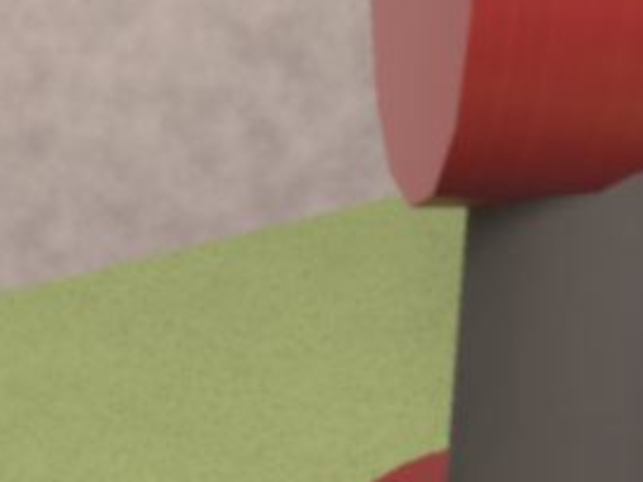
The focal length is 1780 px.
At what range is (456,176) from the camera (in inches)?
13.61

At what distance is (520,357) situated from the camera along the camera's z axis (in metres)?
0.38

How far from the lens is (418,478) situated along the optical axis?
454 millimetres

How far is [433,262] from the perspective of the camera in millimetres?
709

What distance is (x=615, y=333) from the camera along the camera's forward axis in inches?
14.25
